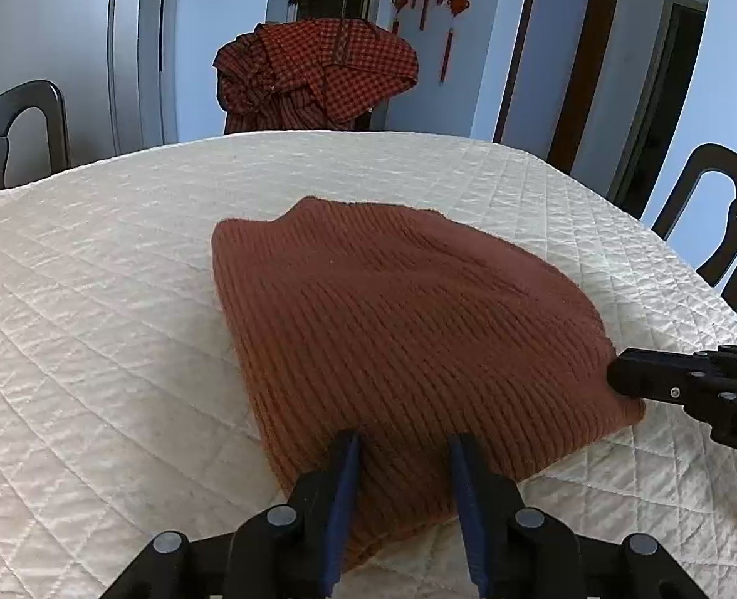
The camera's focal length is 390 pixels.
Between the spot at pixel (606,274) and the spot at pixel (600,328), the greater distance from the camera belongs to the spot at pixel (606,274).
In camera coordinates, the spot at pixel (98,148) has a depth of 77 centimetres.
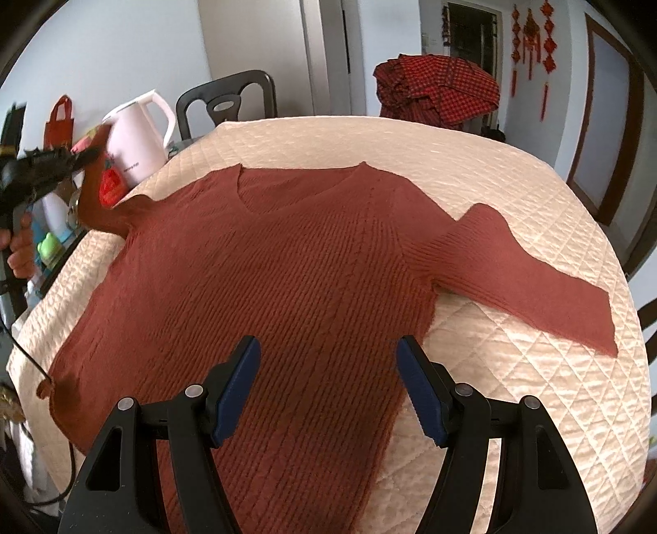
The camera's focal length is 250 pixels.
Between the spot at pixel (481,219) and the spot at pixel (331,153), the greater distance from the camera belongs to the spot at pixel (331,153).
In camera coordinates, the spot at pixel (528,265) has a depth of 16 centimetres.
